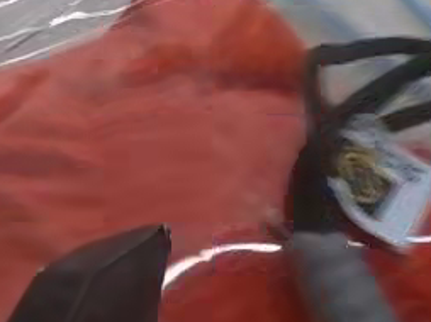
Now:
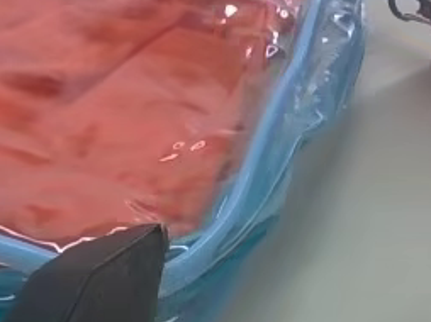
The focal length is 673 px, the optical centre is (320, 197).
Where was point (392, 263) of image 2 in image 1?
out of view
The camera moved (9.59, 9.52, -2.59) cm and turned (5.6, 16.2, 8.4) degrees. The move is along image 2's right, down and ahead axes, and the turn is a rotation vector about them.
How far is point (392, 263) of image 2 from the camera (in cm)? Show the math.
In image 1: out of view, so can't triangulate
Depth ~ 15.8 cm
